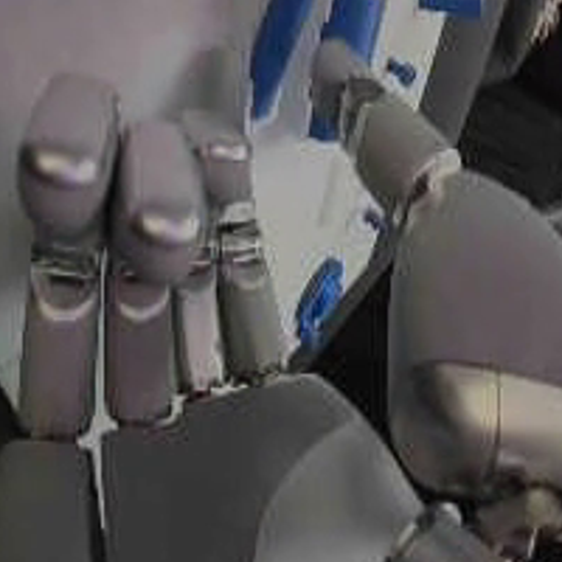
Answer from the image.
(1) Is the spot at <43, 68> nearer to the camera than the spot at <299, 77>, or the other way round? Answer in a sentence.
Solution: Looking at the spot at <299, 77> and the spot at <43, 68>, what sits nearer the lens is the spot at <43, 68>.
(2) Calculate the distance from the spot at <456, 85> to the spot at <189, 7>. Answer in a sentence.
Solution: The actual distance between the spot at <456, 85> and the spot at <189, 7> is close to 0.479 metres.
(3) how far is the spot at <310, 150> from the spot at <32, 29> in real life
Answer in a sentence.
Solution: The distance from the spot at <32, 29> to the spot at <310, 150> is 0.164 metres.
(4) Distance of the spot at <181, 102> relative to the spot at <43, 68>? Answer in a sentence.
Solution: The vector from the spot at <43, 68> to the spot at <181, 102> has a length of 0.052 metres.
(5) whether the spot at <189, 7> is farther from the viewer than the spot at <310, 150>
Reply YES or NO.
Solution: NO
(6) Please report the distance between the lens and the spot at <32, 29>. Answer in a sentence.
Solution: Seen from the camera, the spot at <32, 29> lies at a depth of 0.074 metres.
